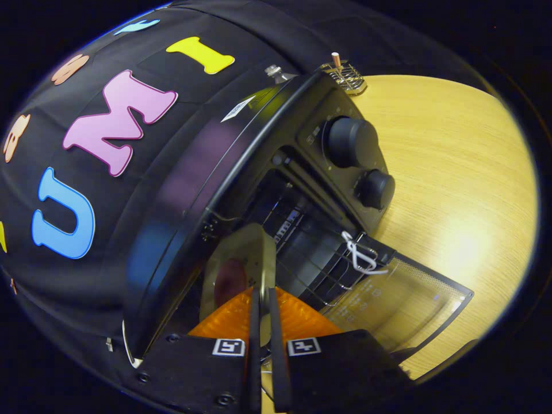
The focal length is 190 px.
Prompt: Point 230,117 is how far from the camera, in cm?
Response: Maybe 14.8 cm.

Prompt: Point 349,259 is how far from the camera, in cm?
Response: Maybe 18.0 cm.

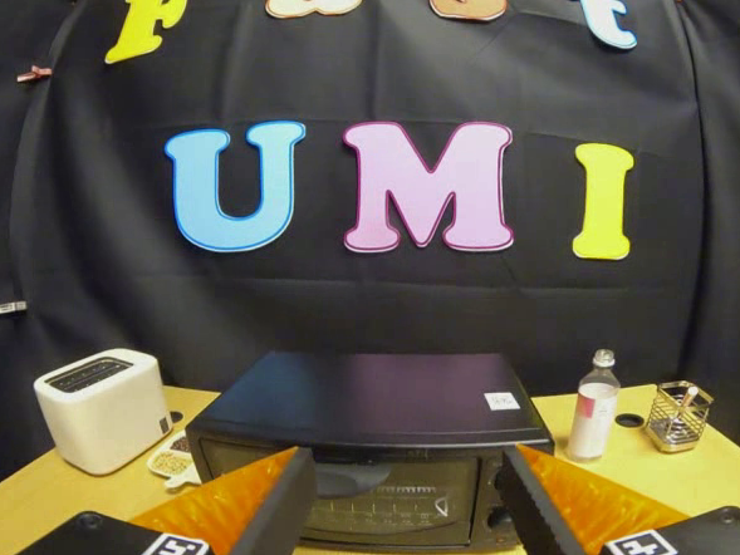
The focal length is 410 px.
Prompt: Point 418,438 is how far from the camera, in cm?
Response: Maybe 32.0 cm.

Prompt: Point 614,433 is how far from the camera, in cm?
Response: Maybe 55.6 cm.

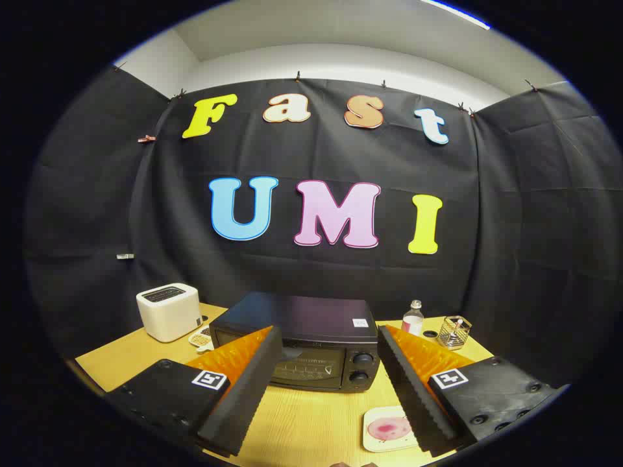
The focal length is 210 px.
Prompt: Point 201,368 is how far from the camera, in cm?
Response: Maybe 7.4 cm.

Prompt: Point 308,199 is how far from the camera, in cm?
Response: Maybe 91.8 cm.

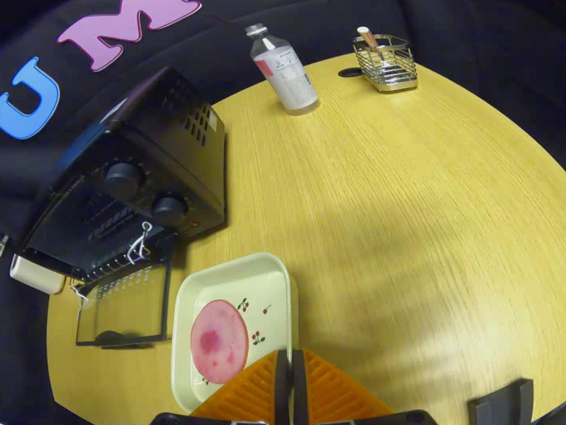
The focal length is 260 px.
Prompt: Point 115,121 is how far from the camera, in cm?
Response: Maybe 18.1 cm.

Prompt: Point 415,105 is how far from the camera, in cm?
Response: Maybe 31.6 cm.

